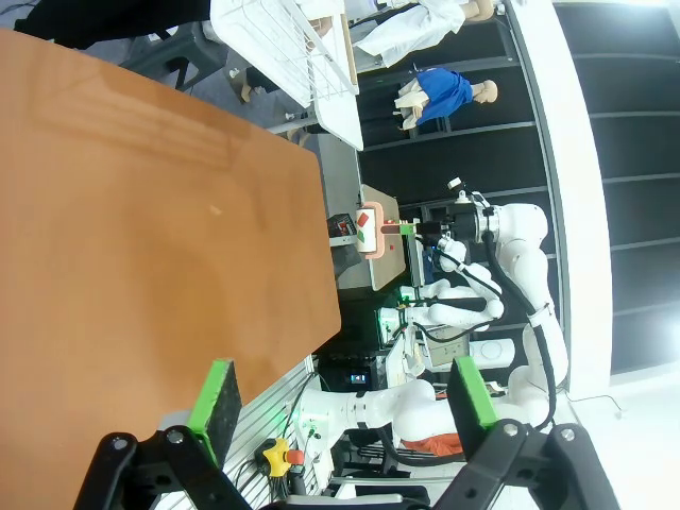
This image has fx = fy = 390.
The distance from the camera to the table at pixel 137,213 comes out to 49.1 cm.
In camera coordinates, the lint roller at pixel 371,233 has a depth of 90.1 cm.
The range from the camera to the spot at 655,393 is 266.2 cm.
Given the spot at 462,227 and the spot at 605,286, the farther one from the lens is the spot at 605,286.
